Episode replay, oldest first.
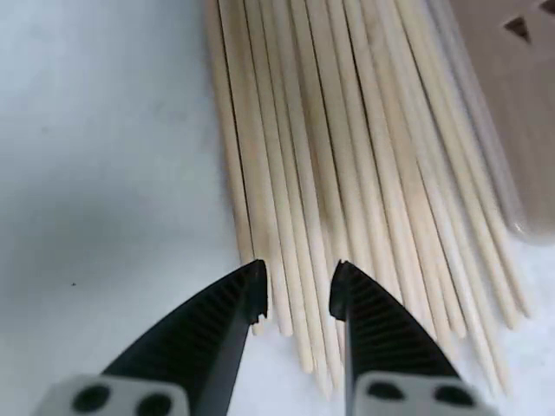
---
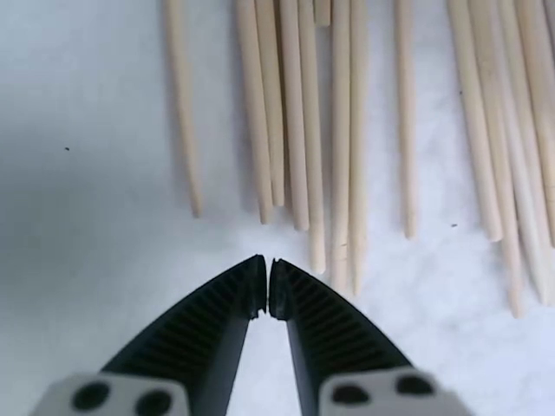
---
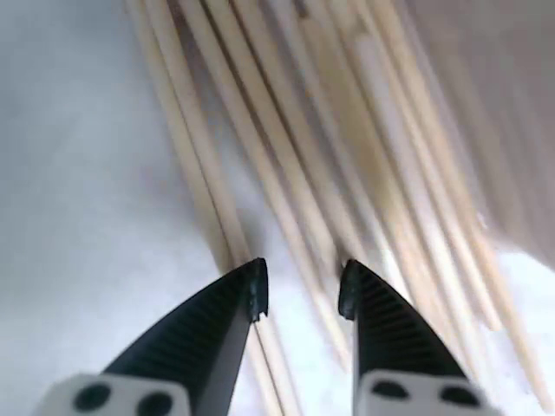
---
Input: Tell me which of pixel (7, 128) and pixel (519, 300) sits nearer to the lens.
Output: pixel (7, 128)
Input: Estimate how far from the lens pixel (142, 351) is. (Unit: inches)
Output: ~3.4 inches
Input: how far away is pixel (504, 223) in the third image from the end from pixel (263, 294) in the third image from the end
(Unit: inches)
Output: ~4.3 inches
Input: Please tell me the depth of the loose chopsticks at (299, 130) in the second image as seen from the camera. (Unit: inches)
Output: ~5.2 inches
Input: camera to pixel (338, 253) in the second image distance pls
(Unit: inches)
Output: ~5.7 inches
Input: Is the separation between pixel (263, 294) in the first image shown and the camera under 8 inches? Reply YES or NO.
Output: YES
